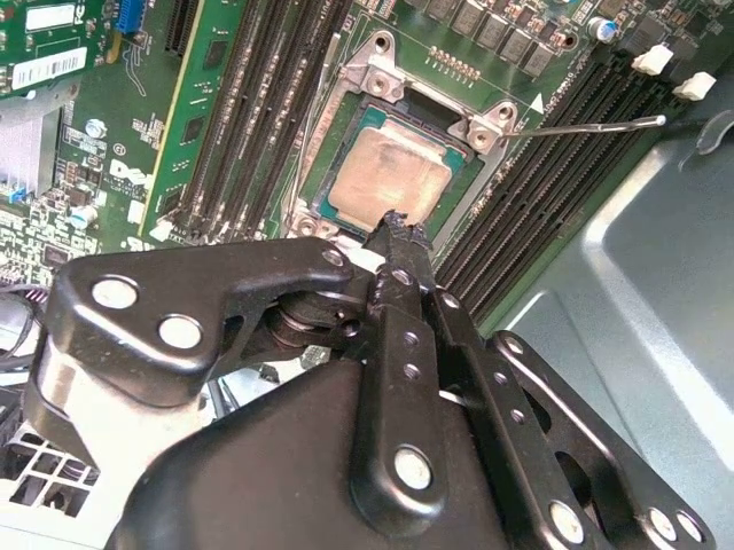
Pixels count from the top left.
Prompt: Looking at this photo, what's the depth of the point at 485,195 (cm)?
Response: I'd say 20.3cm.

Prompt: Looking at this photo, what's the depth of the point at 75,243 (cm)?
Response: I'd say 22.3cm.

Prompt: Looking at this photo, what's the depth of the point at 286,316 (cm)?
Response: I'd say 10.7cm.

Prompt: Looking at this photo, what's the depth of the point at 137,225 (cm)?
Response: I'd say 21.6cm.

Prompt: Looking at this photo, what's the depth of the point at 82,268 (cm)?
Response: I'd say 6.8cm.

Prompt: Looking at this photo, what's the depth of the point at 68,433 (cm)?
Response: I'd say 7.1cm.

